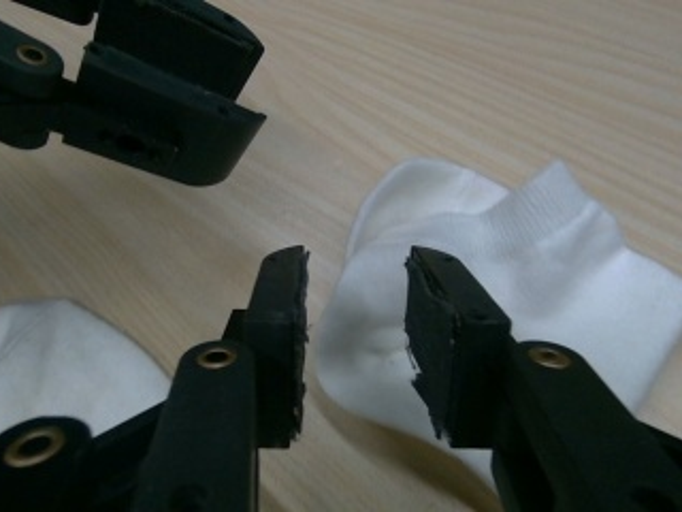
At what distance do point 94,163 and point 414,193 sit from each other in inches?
5.14

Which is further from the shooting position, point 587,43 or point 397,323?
point 587,43

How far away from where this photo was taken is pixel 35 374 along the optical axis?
0.452ft

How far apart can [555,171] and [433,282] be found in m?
0.071

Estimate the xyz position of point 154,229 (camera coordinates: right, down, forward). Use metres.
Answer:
(-0.069, -0.010, 0.167)

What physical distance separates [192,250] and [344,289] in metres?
0.065

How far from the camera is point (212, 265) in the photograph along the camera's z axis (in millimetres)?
158

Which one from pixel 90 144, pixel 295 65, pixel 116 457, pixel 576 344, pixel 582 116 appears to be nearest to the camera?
pixel 116 457

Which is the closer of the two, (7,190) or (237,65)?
(237,65)

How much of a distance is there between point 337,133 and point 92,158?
4.02 inches

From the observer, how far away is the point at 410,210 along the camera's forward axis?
0.153 metres

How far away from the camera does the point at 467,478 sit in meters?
0.122

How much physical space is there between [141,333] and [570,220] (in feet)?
0.434

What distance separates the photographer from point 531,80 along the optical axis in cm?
20.1

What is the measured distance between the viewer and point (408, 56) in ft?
0.698

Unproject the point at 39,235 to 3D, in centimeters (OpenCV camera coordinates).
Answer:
(-11.3, -0.8, 16.7)

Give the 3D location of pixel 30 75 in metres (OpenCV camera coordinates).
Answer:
(-0.053, -0.031, 0.077)

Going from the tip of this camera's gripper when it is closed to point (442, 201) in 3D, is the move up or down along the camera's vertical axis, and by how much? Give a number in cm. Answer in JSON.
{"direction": "up", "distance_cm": 2.4}

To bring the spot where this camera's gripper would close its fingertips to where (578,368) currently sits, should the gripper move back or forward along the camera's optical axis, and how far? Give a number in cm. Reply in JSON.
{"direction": "back", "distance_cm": 4.6}

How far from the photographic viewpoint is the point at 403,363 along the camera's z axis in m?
0.129

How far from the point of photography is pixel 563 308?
0.131 meters

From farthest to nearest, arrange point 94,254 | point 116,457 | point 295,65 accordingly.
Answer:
point 295,65 > point 94,254 > point 116,457

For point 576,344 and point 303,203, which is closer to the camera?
point 576,344

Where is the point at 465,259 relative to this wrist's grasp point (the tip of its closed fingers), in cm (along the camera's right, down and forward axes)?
(3.3, -0.6, 2.1)

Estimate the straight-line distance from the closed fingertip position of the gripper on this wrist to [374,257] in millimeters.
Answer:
18

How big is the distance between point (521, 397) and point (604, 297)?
0.274ft

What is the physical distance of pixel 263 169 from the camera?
0.180 metres
